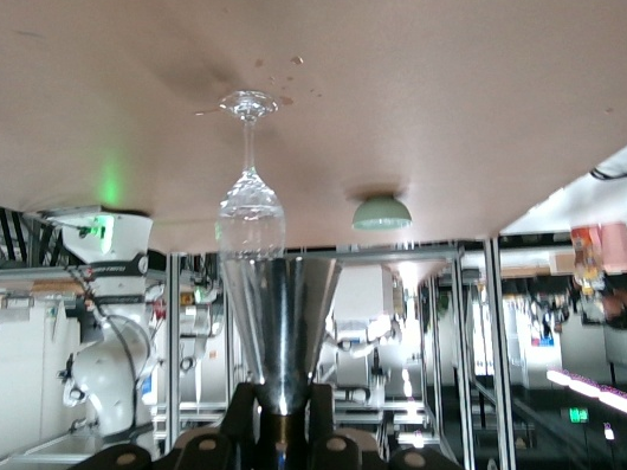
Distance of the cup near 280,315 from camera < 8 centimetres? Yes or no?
no
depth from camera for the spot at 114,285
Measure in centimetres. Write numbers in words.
one hundred two centimetres
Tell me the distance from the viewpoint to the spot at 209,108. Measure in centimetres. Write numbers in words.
fifty-five centimetres
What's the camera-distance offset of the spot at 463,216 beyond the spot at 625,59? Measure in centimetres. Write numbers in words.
seventy-seven centimetres
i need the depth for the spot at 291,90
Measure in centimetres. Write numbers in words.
fifty-one centimetres
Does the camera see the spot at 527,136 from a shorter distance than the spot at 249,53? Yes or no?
no
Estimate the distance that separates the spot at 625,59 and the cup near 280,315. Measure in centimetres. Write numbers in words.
fifty-one centimetres
